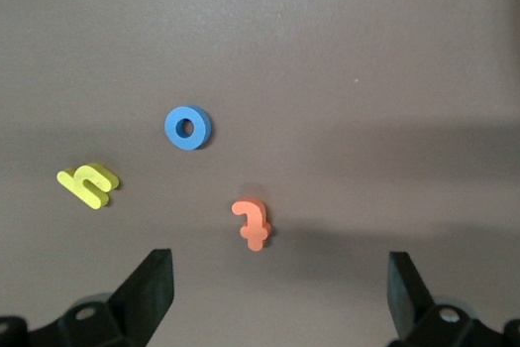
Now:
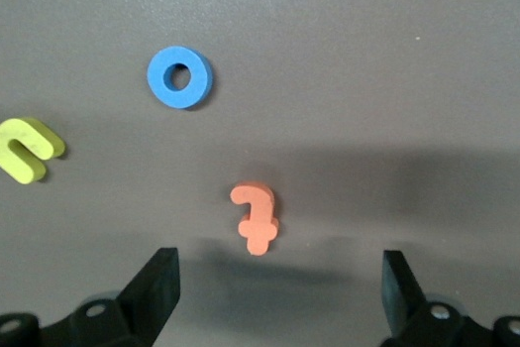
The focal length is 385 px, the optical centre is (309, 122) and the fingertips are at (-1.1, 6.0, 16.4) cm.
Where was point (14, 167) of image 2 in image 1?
[88, 198]
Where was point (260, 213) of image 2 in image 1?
[254, 220]
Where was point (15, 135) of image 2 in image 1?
[86, 176]
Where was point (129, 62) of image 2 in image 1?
[153, 119]
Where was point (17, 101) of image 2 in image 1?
[85, 152]
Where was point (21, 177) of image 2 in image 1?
[93, 205]
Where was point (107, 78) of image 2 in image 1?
[140, 131]
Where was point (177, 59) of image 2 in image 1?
[183, 116]
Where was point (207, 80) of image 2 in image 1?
[206, 129]
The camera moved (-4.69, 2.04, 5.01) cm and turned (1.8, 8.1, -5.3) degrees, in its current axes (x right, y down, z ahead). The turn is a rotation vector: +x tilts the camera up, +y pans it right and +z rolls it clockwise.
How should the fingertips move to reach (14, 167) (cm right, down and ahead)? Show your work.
In image 1: (88, 198)
Lens distortion: small
Corrected for the turn = (88, 198) rotated by (-1.8, -8.1, 5.3) degrees = (-1, 193)
Parallax in y = 193 - 167 = 26 px
Pixels from centre = 193 - 122 = 71 px
Depth = (focal length × move down - pixels from centre × move ahead) / parallax = (385 × 2.04 - 71 × 5.01) / 26 = (785.4 - 355.71) / 26 = 429.69 / 26 = 16.5 cm
Right of the camera ≈ -12.8 cm
Down from the camera ≈ 1.9 cm
From the fingertips = (right, down, depth) - fingertips = (-12.8, 1.9, 16.5) - (-1.1, 6.0, 16.4) = (-11.7, -4.1, 0.1) cm
Between the fingers? no
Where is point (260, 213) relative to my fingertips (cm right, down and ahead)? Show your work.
In image 1: (254, 220)
Lens distortion: small
Corrected for the turn = (254, 220) rotated by (-1.8, -8.1, 5.3) degrees = (186, 228)
Parallax in x = 186 - 260 = -74 px
Pixels from centre = 186 - 309 = -123 px
Depth = (focal length × move right - pixels from centre × move ahead) / parallax = (385 × (-4.69) - (-123) × 5.01) / (-74) = (-1805.65 - (-616.23)) / (-74) = -1189.42 / (-74) = 16.1 cm
Right of the camera = (x - centre x) × depth / focal length = (260 - 309) × 16.1 / 385 = -2.0 cm
Down from the camera = (y - centre y) × depth / focal length = (213 - 122) × 16.1 / 385 = 3.8 cm
From the fingertips = (right, down, depth) - fingertips = (-2.0, 3.8, 16.1) - (-1.1, 6.0, 16.4) = (-0.9, -2.2, -0.3) cm
Between the fingers? no
